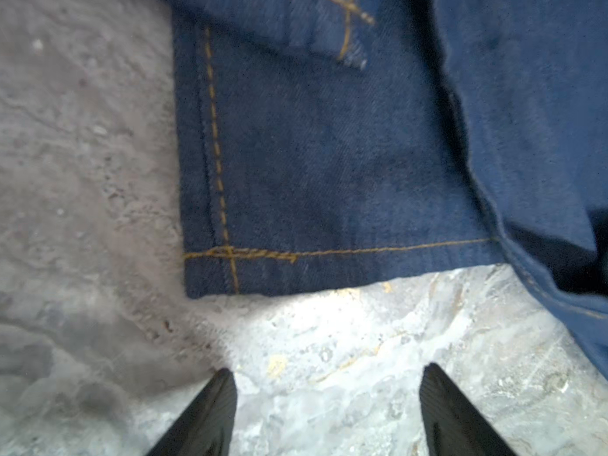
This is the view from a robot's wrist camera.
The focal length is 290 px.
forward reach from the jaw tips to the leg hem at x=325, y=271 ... 2.4 cm
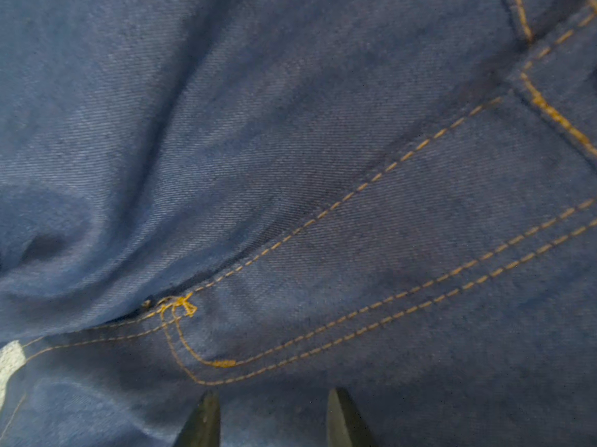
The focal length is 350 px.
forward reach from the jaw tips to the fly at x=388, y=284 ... 3.5 cm
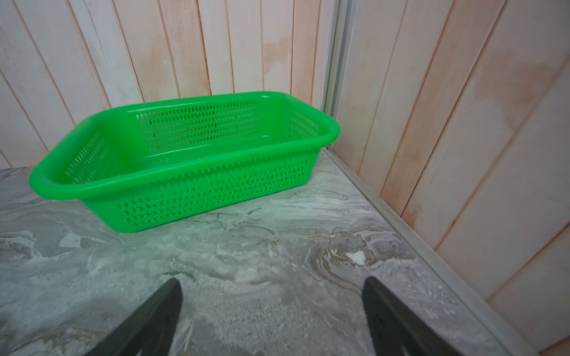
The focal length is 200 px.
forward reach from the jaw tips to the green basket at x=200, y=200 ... 15.7 cm
